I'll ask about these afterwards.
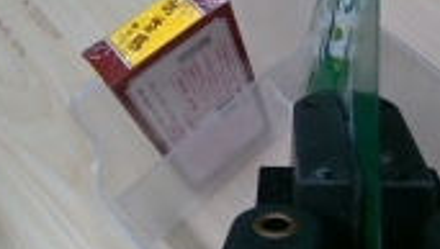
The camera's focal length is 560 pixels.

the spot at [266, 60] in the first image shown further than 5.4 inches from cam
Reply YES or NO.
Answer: YES
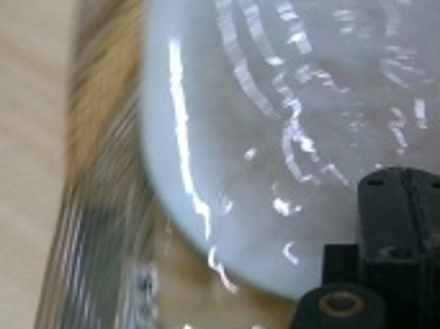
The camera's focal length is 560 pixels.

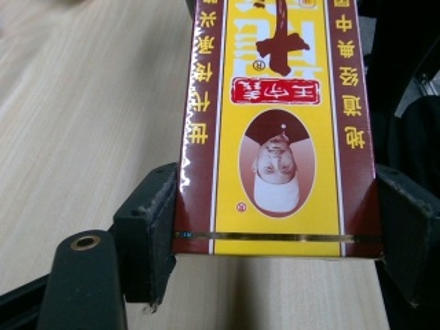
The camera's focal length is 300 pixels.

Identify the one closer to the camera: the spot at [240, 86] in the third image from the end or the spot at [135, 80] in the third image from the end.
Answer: the spot at [135, 80] in the third image from the end
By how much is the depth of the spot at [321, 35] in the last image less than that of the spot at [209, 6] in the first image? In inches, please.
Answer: 5.3 inches
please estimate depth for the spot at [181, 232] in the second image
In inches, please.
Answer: 4.6 inches
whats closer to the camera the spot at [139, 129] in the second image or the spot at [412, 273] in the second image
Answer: the spot at [412, 273] in the second image
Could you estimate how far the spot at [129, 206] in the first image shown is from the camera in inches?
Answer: 11.1 inches
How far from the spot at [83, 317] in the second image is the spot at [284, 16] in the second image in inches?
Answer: 2.9 inches
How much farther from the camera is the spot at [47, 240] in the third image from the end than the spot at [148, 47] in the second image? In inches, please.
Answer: 8.2 inches
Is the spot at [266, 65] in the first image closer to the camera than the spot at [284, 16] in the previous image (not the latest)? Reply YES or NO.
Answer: NO
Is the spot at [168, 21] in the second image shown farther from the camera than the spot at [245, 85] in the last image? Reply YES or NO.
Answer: YES
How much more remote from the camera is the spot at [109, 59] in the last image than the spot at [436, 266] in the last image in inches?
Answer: 6.9 inches
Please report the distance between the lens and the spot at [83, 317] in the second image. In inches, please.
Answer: 4.4 inches
